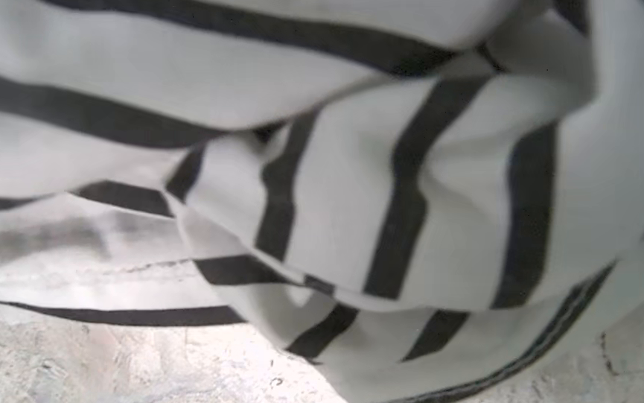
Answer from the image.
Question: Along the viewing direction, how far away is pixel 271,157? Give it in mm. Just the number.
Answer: 77

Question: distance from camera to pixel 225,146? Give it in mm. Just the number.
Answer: 79

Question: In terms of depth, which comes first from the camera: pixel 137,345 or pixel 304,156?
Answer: pixel 304,156

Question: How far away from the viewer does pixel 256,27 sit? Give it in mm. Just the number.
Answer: 77

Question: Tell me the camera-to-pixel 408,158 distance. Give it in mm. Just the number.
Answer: 74

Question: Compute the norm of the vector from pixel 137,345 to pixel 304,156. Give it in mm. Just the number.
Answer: 86

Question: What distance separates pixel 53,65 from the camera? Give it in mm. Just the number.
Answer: 73

